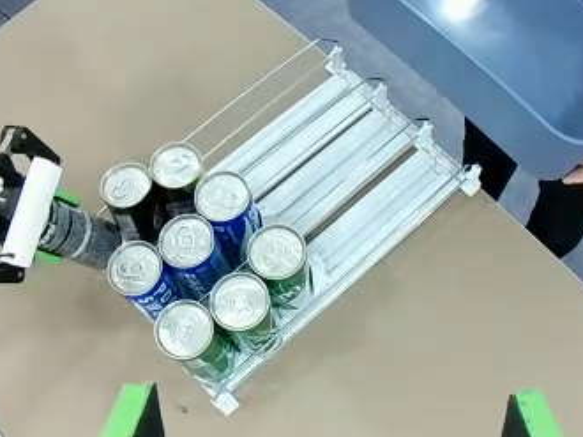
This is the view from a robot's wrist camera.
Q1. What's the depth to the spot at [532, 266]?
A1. Around 0.666 m.

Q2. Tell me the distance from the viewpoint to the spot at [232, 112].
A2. 0.774 m or so.

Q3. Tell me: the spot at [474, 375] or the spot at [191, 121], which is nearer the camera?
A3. That would be the spot at [474, 375].

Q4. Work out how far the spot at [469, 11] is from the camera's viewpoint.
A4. It's 0.574 m away.

